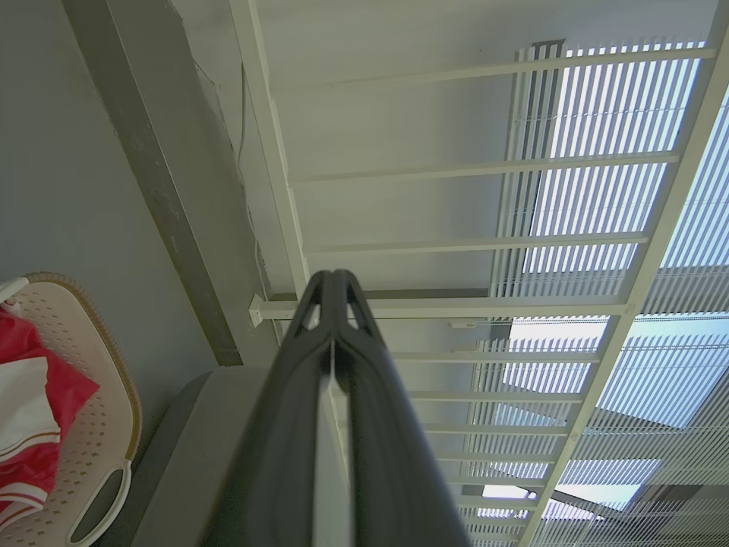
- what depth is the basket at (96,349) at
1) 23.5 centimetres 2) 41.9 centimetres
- 2
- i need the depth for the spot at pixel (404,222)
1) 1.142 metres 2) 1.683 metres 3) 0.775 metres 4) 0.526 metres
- 1
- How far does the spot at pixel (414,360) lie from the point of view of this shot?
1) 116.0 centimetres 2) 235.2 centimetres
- 1
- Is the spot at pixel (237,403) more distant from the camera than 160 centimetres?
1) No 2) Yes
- 1
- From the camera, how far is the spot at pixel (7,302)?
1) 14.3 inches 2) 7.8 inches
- 1
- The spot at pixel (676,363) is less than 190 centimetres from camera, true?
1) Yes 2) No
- 1
